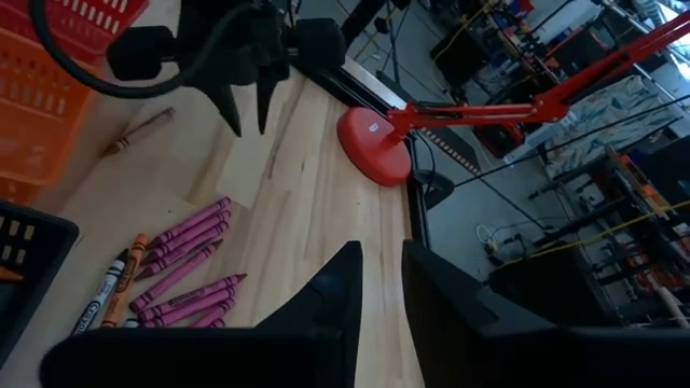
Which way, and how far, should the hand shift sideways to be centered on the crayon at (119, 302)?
Left: 16.8cm
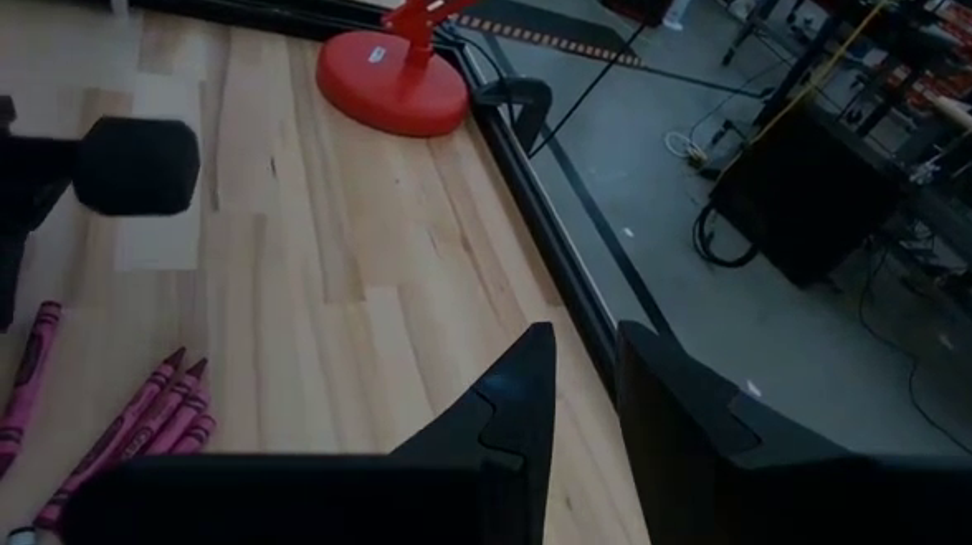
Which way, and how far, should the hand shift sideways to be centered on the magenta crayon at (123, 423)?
Left: 20.2cm
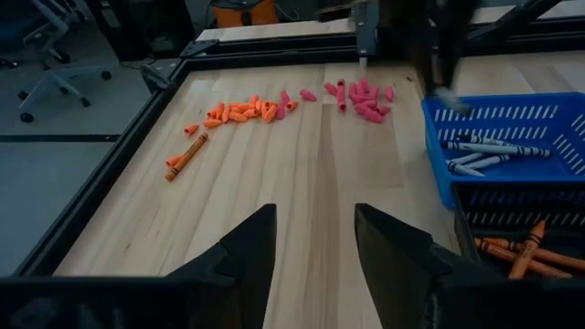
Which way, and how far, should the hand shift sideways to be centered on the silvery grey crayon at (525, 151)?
Right: 22.8cm
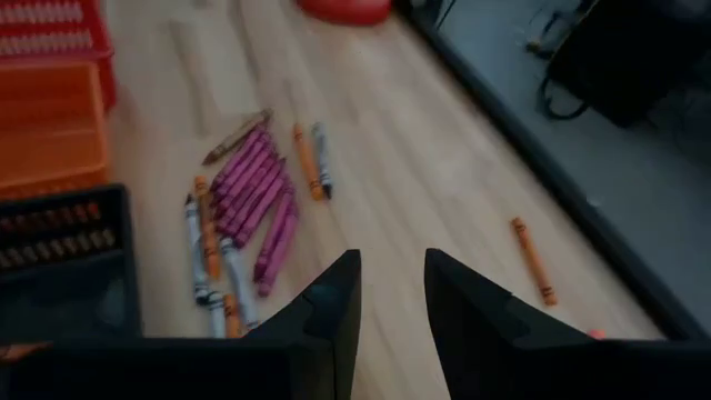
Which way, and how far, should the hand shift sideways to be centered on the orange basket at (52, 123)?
Left: 25.8cm
